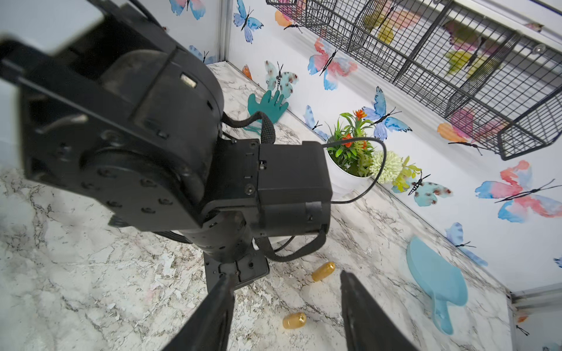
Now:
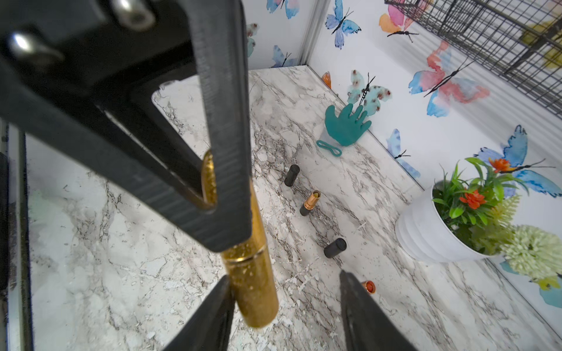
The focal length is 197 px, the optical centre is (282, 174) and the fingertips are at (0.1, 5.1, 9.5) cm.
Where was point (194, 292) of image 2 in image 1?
[146, 265]
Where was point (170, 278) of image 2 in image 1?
[120, 260]
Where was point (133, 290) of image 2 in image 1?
[85, 278]
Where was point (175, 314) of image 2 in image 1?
[131, 285]
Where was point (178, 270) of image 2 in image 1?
[127, 252]
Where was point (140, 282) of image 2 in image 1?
[91, 270]
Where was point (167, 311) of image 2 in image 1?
[124, 285]
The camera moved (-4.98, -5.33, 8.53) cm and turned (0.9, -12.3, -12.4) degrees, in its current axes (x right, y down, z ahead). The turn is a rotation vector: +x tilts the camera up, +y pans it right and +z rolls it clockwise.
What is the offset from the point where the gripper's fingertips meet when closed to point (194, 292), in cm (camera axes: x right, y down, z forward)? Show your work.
Match in image 1: (146, 265)
Lens distortion: small
Without the rotation = (146, 265) rotated by (-0.9, 12.3, 12.4) degrees = (186, 234)
Disparity in y = 234 - 292 = -58 px
Pixels from centre = 234 - 174 = 60 px
Depth = (focal length * move down - pixels from centre * move ahead) / disparity = (197 * (-5.33) - 60 * 8.53) / (-58) = (-1050.01 - 511.8) / (-58) = -1561.81 / (-58) = 26.9 cm
Right of the camera ~ -12.1 cm
Down from the camera ~ 15.1 cm
Offset = (right, down, depth) - fingertips = (-12.1, 15.1, 26.9) - (0.1, 5.1, 9.5) = (-12.2, 10.0, 17.4) cm
Is that point where the fingertips would close? no
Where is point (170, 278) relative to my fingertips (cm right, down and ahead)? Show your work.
Match in image 1: (120, 260)
Lens distortion: small
Without the rotation = (120, 260) rotated by (-0.9, 12.3, 12.4) degrees = (168, 224)
Disparity in y = 224 - 278 = -54 px
Pixels from centre = 224 - 174 = 50 px
Depth = (focal length * move down - pixels from centre * move ahead) / disparity = (197 * (-5.33) - 50 * 8.53) / (-54) = (-1050.01 - 426.5) / (-54) = -1476.51 / (-54) = 27.3 cm
Right of the camera ~ -15.5 cm
Down from the camera ~ 13.6 cm
Offset = (right, down, depth) - fingertips = (-15.5, 13.6, 27.3) - (0.1, 5.1, 9.5) = (-15.6, 8.5, 17.8) cm
Is that point where the fingertips would close? no
